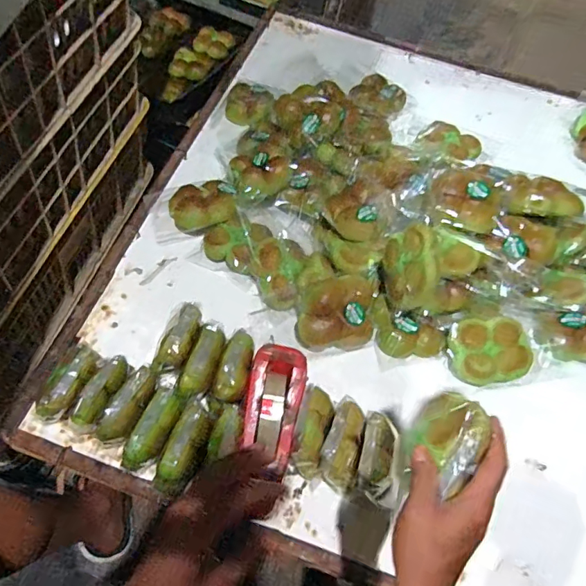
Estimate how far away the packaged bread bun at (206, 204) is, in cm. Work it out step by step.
Edges: (168, 207), (236, 207)
Actual size: about 11.9 cm
Apparent size = 236 - 168 = 68 px
Focal length: about 470 px
Distance from the camera = focal length * actual size / apparent size = 470 * 11.9 / 68 = 82.2 cm
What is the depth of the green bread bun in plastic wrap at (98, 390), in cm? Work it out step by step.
Edges: (123, 357), (73, 428)
Actual size: about 10.8 cm
Apparent size = sqrt((123 - 73)^2 + (428 - 357)^2) = 87 px
Distance from the camera = focal length * actual size / apparent size = 470 * 10.8 / 87 = 58.3 cm
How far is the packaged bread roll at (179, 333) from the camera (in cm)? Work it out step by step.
Edges: (193, 304), (162, 372)
Actual size: about 10.1 cm
Apparent size = sqrt((193 - 162)^2 + (372 - 304)^2) = 75 px
Distance from the camera = focal length * actual size / apparent size = 470 * 10.1 / 75 = 63.3 cm
